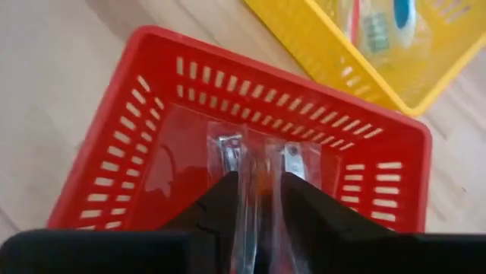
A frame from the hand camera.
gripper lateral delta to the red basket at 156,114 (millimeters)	59 to the left
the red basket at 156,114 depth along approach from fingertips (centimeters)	4
